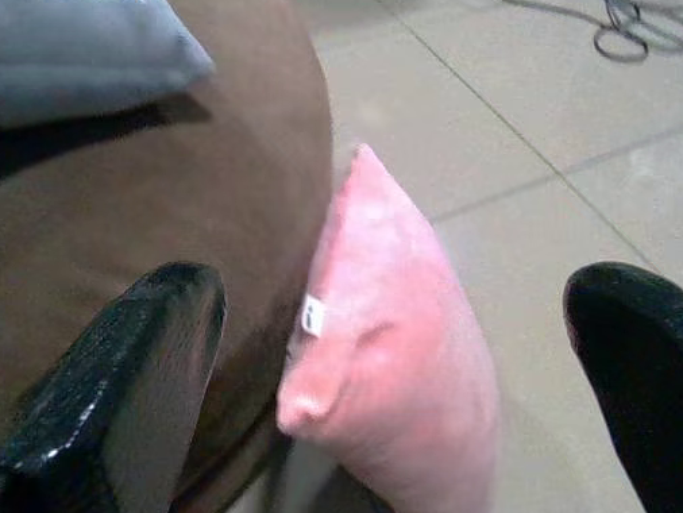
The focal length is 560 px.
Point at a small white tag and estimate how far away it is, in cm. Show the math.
Pixel: (313, 307)
Opposite edges: (309, 334), (316, 299)
Size in the image = √((316 − 309)² + (334 − 299)²) = 36 px
True size ≈ 2.9 cm
Distance = focal length × true size ÷ size in the image = 560 × 2.9 ÷ 36 = 45.1 cm
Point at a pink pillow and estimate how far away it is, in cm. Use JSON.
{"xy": [388, 382], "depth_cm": 43.8}
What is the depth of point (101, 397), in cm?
6.2
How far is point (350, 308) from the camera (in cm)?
44.4
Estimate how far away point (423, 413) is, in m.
0.468
